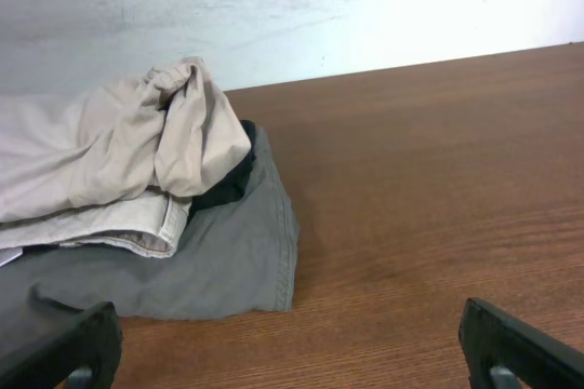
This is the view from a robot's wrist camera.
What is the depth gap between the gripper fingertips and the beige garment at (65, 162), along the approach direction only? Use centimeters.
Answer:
15.5
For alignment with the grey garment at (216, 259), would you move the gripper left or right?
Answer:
left
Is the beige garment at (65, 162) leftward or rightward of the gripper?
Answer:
left
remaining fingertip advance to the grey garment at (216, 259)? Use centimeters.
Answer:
12.9
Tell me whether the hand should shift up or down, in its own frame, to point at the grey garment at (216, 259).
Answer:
down
